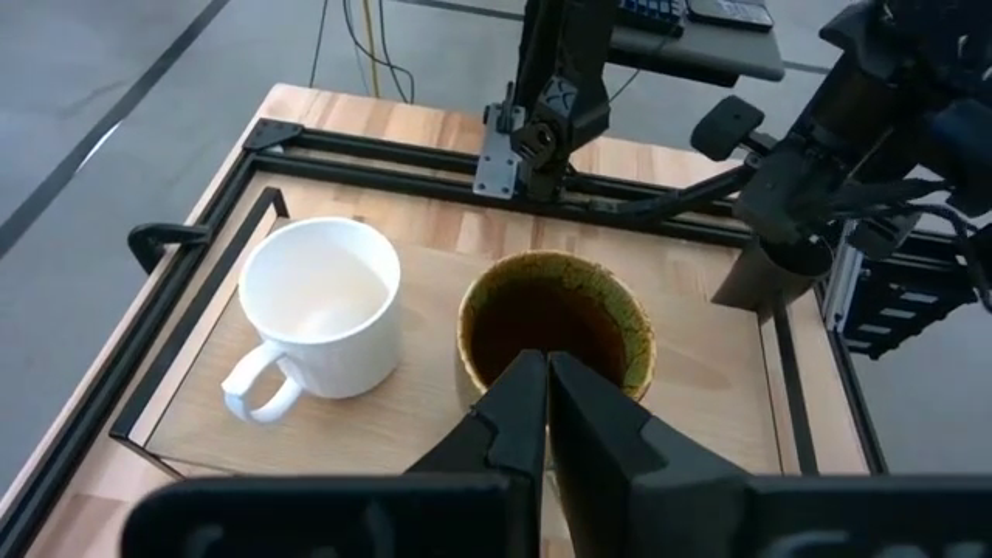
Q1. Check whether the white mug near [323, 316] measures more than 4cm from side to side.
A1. Yes.

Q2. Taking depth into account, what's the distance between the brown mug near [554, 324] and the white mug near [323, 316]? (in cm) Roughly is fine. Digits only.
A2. 13

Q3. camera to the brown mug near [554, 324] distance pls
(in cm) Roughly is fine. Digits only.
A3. 31

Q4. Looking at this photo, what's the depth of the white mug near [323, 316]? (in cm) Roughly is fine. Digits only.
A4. 27

